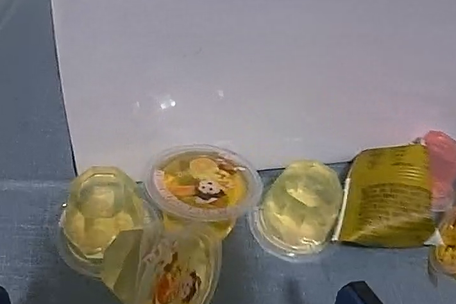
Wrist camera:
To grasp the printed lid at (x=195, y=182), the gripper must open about 5 cm.
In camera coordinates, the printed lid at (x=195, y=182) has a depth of 16 cm.
